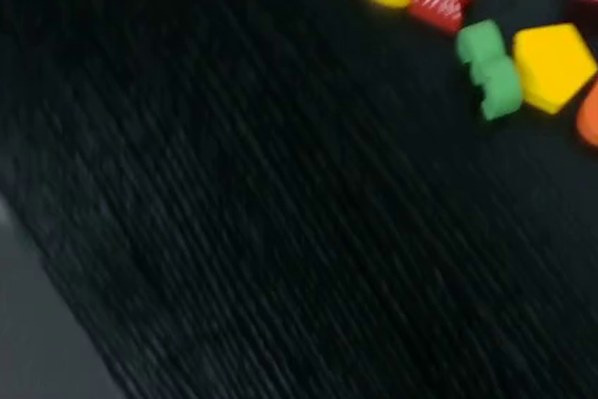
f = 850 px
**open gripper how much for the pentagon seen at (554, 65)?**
I'd put it at 0.030 m.

